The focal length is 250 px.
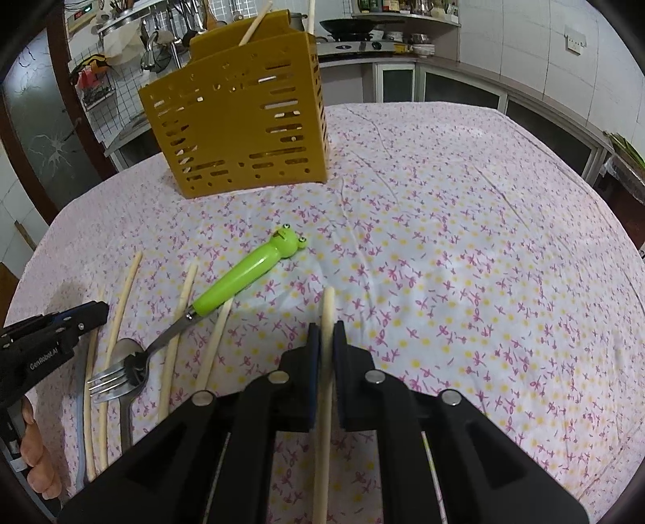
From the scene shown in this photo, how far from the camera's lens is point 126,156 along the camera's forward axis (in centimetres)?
62.0

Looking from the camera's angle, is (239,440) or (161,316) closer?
(239,440)

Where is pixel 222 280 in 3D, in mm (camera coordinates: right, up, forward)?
(-60, -10, 140)

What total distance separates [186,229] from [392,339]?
0.183 m

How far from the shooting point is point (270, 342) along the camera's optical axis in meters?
0.125

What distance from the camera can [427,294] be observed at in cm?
13.0

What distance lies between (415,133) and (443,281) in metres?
0.208

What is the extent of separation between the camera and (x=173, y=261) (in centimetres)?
17.0

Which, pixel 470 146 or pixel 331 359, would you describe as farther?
pixel 470 146

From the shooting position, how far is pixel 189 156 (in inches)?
7.42

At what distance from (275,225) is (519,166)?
0.905 feet

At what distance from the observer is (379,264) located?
14.7 cm

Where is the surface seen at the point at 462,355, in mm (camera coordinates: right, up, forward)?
(71, -46, 106)

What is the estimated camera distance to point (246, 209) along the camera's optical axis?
0.195 meters

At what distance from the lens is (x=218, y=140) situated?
17.8 centimetres

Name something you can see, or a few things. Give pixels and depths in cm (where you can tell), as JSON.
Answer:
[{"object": "black wok", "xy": [350, 26]}, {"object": "shelf", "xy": [403, 15]}, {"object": "flowered cloth", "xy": [463, 241], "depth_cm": 14.9}]

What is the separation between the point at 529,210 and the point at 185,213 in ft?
1.037
